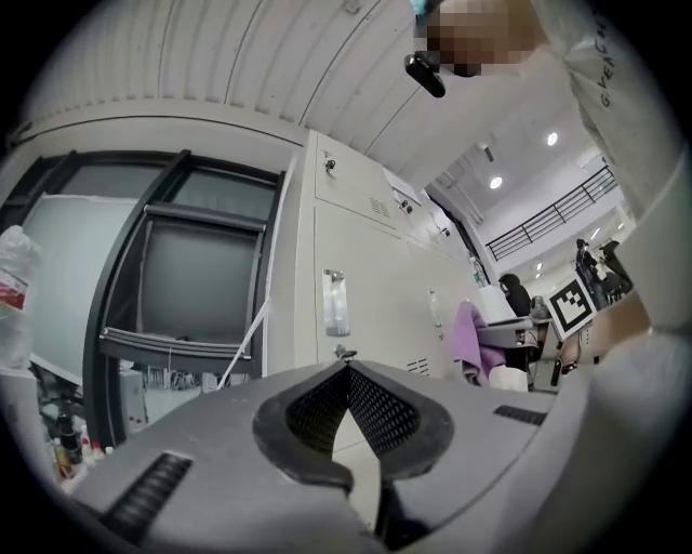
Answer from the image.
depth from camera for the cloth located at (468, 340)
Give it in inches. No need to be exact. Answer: 8
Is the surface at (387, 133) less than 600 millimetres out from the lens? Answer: No.
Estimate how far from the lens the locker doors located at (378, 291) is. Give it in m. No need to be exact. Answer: 0.32
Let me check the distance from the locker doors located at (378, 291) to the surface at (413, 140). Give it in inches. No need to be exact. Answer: 76
